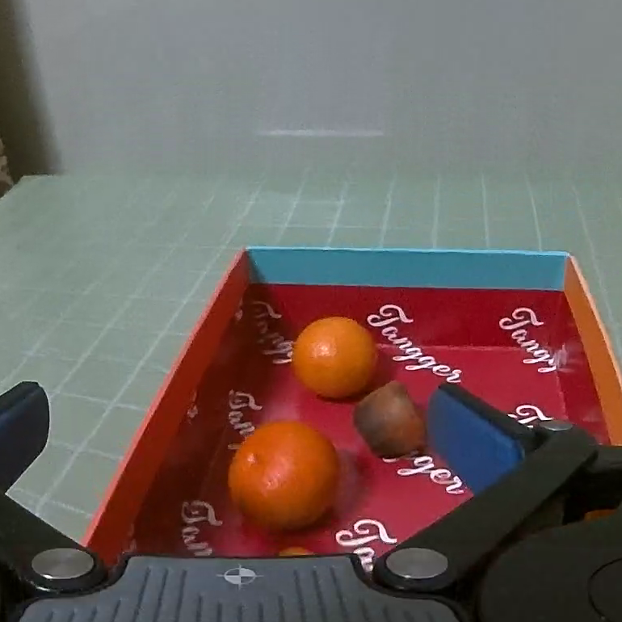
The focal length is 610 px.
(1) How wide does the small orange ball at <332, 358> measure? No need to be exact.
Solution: 38 millimetres
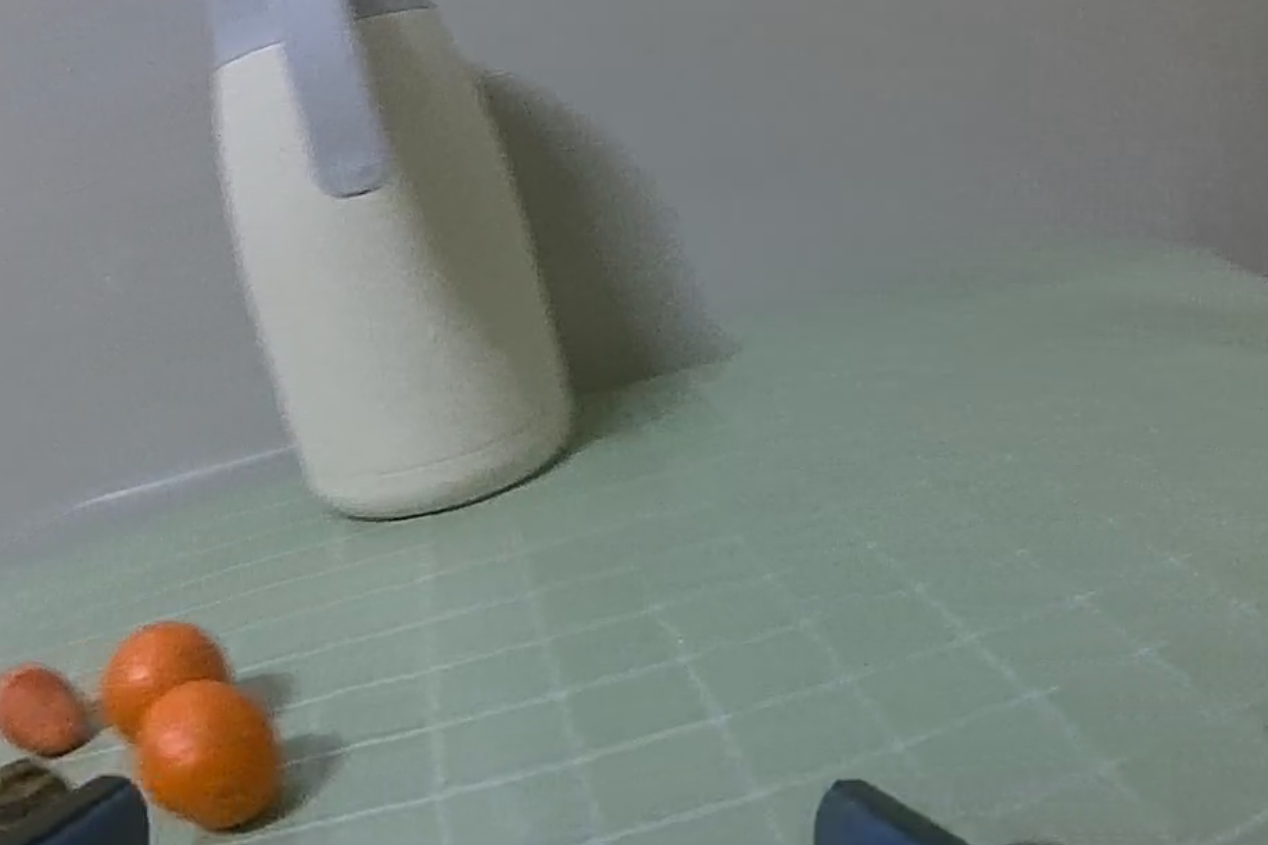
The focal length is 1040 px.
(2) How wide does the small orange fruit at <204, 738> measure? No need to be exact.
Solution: 39 millimetres
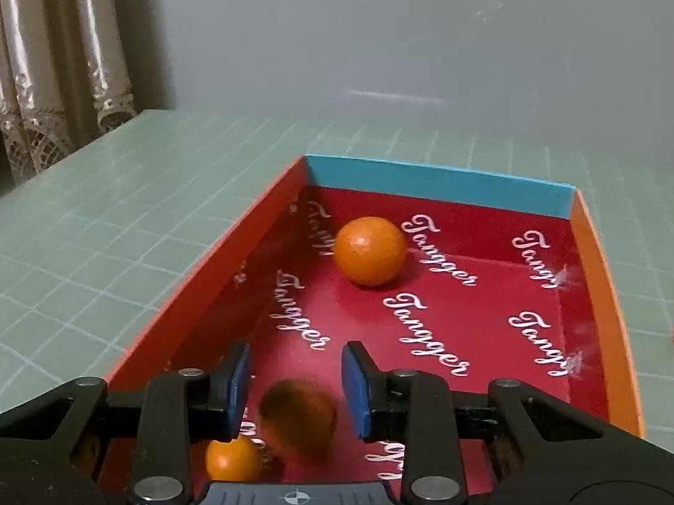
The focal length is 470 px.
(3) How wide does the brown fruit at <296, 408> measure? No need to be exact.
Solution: 31 millimetres
